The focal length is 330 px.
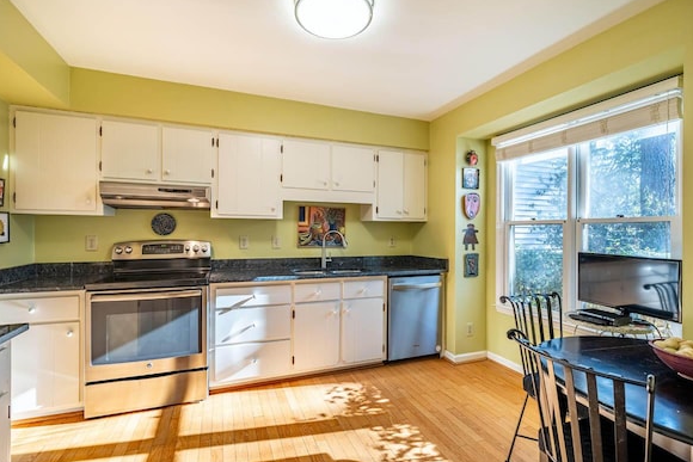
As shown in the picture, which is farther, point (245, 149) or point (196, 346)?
point (245, 149)

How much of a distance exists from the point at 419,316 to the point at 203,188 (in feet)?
7.88

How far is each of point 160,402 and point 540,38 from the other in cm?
365

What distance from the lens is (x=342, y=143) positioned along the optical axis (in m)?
3.40

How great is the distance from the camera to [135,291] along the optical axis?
7.79 ft

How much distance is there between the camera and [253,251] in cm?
333

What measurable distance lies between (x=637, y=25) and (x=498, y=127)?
4.01ft

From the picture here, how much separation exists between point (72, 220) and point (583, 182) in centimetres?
424

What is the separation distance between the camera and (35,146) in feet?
8.16

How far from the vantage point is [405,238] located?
402 cm

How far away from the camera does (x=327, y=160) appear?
3.33 metres

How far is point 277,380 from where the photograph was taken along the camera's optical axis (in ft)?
9.55

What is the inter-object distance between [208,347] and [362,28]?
2495 mm

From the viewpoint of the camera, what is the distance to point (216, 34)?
6.94ft

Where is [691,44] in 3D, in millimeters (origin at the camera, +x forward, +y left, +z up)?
(1700, -1744, 943)

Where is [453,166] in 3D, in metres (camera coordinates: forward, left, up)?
(3.39, -1.09, 0.66)

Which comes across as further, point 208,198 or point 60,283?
point 208,198

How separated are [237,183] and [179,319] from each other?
125 cm

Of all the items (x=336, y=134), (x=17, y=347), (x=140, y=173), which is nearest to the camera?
(x=17, y=347)

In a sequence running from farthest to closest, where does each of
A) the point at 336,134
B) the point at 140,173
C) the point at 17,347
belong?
the point at 336,134, the point at 140,173, the point at 17,347

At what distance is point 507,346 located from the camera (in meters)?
3.27

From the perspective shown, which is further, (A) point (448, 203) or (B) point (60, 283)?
(A) point (448, 203)

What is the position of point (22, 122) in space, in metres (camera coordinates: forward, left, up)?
(2.46, 2.43, 0.81)
